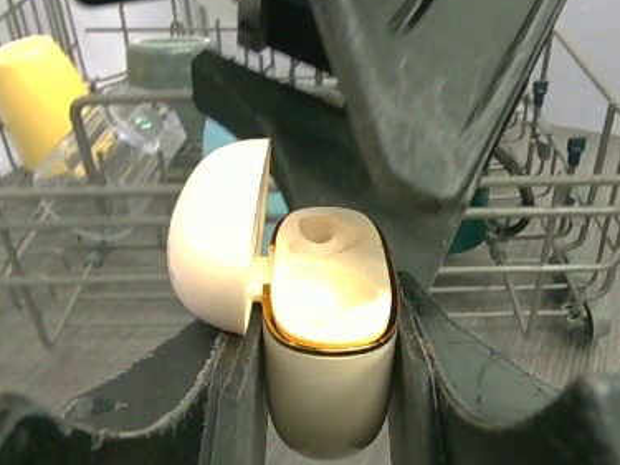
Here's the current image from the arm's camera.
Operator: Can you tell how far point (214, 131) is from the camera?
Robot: approx. 17.4 inches
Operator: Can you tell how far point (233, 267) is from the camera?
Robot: approx. 3.8 inches
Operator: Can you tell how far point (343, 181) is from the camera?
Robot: approx. 7.1 inches
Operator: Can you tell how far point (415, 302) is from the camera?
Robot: approx. 4.7 inches
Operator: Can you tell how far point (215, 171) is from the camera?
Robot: approx. 4.1 inches
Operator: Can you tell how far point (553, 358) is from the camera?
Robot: approx. 17.1 inches
